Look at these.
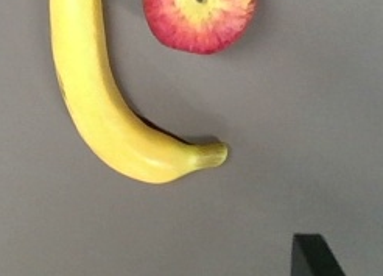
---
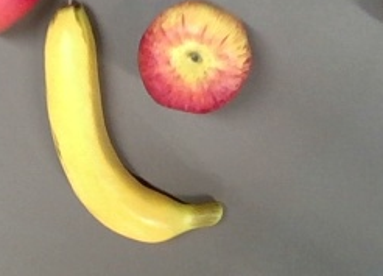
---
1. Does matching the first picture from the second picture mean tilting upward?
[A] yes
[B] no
B
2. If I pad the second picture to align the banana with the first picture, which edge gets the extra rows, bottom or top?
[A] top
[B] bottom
B
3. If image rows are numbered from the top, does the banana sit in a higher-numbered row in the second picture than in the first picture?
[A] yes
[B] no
A
